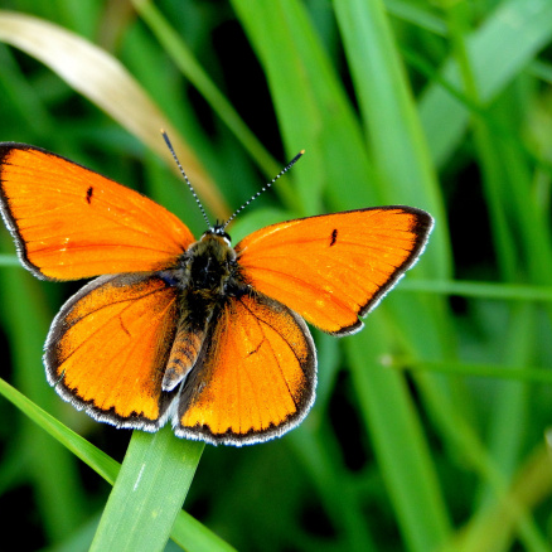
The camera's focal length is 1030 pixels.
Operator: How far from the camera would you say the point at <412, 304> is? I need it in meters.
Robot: I'd say 0.093 meters.
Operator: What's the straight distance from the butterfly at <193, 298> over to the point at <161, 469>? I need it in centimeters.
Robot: Looks like 1.8 centimeters.
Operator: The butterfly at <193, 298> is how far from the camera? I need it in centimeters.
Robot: Looks like 8.5 centimeters.
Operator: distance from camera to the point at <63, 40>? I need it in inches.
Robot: Roughly 3.7 inches from the viewpoint.
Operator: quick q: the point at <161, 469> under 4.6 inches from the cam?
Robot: Yes
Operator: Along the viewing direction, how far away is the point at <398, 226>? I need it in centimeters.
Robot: Approximately 7.6 centimeters.
